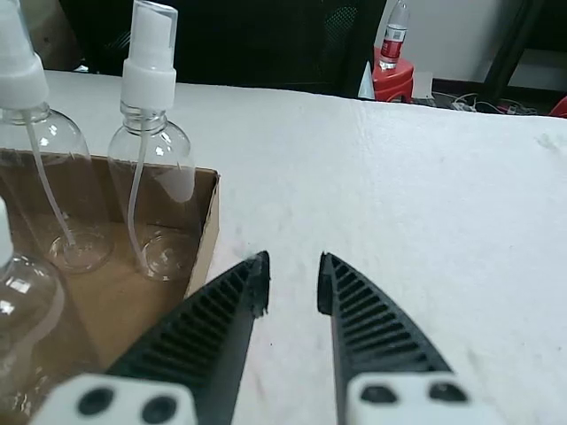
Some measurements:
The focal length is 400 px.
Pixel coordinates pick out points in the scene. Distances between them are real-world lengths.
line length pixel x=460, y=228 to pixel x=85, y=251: 324mm
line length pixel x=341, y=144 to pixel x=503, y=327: 259mm
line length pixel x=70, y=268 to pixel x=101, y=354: 72mm
